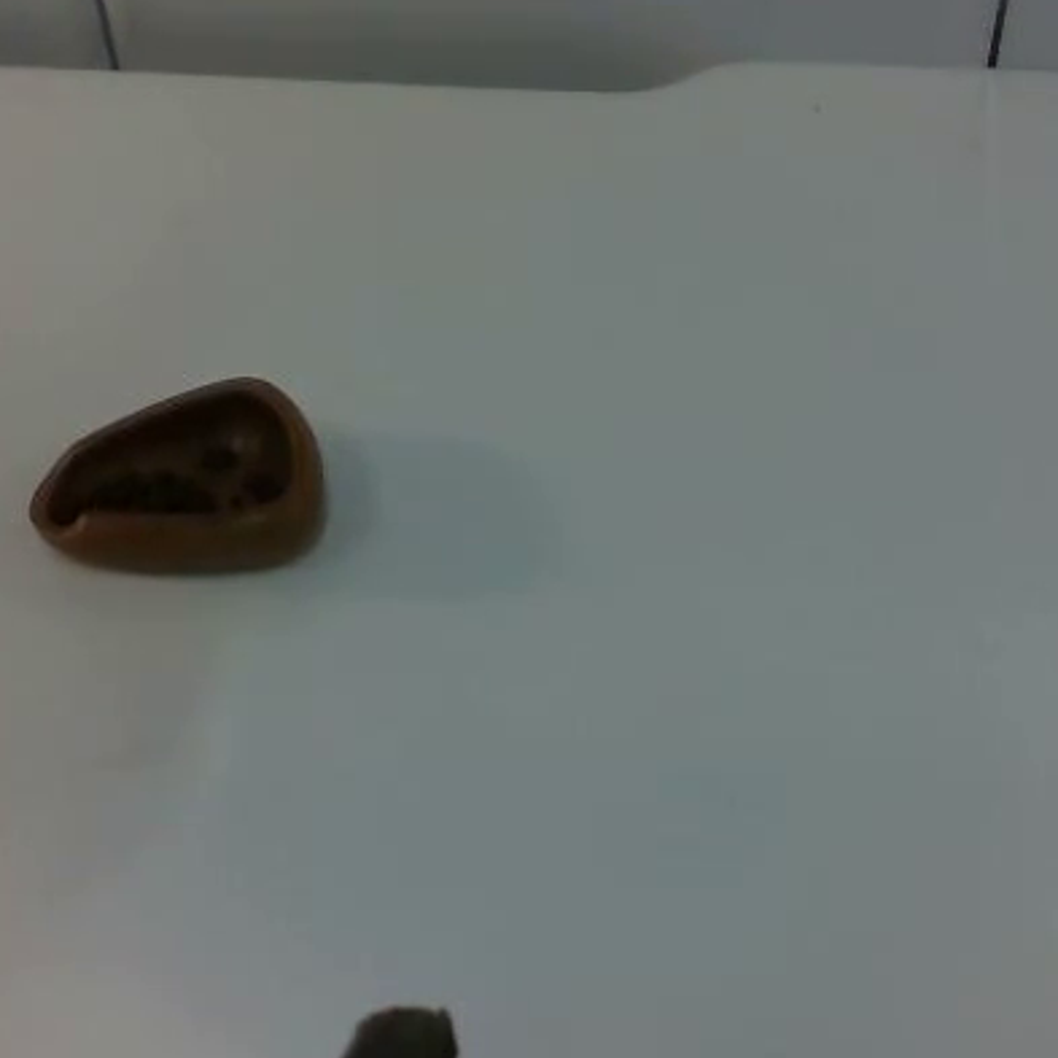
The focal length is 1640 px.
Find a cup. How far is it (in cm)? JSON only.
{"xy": [184, 480], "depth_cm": 53.1}
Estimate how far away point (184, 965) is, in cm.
44.3
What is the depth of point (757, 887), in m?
0.450
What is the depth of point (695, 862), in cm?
45.6
